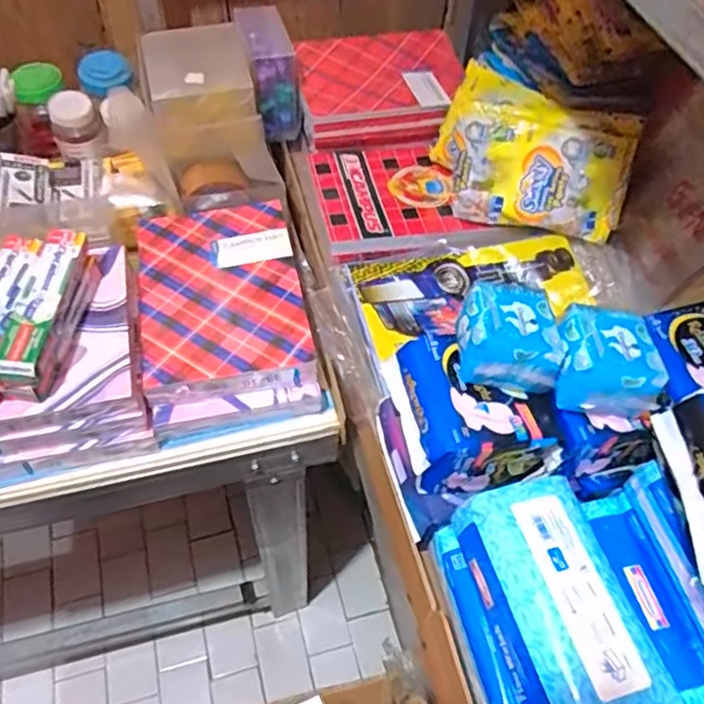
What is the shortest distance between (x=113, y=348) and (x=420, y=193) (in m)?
0.463

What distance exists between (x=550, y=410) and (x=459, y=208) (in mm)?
369

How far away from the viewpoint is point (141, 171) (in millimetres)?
815

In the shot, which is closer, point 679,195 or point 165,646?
point 679,195

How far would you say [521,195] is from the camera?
79.7 cm

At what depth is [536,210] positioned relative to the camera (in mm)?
798

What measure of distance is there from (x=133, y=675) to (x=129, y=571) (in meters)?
0.206

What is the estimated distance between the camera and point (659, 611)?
21.27 inches

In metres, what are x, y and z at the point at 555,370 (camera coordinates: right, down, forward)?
(0.173, 0.015, 0.530)

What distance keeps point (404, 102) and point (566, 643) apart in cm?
72.3

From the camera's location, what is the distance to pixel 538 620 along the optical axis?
18.19 inches

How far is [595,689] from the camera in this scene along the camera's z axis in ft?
1.421

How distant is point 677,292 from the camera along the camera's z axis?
0.751 m

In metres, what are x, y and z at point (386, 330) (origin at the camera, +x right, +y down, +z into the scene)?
(0.040, -0.025, 0.724)

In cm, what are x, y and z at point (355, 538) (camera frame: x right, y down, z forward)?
(0.9, 41.9, 140.4)

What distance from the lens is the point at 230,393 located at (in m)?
0.654

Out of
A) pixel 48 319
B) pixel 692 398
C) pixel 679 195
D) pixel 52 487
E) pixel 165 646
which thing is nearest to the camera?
pixel 692 398

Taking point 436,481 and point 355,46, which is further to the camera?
point 355,46

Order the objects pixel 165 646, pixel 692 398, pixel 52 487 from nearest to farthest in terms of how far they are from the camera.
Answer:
1. pixel 692 398
2. pixel 52 487
3. pixel 165 646

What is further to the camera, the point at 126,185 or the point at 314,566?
the point at 314,566

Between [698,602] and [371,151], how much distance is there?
2.220 feet

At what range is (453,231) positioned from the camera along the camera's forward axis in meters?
0.829

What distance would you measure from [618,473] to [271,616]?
93.3 cm
